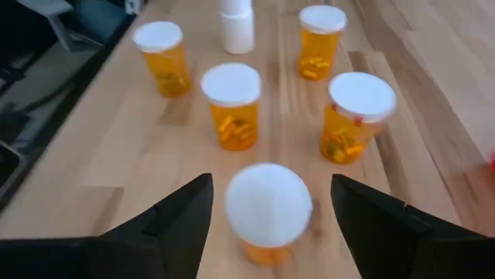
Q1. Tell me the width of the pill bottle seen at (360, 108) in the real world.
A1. 4.2 centimeters

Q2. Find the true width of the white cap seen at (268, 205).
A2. 4.5 centimeters

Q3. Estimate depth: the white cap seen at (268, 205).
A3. 12.9 centimeters

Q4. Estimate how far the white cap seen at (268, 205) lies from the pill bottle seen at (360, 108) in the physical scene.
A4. 9.3 centimeters

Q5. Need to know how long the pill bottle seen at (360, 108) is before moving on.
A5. 7.3 centimeters

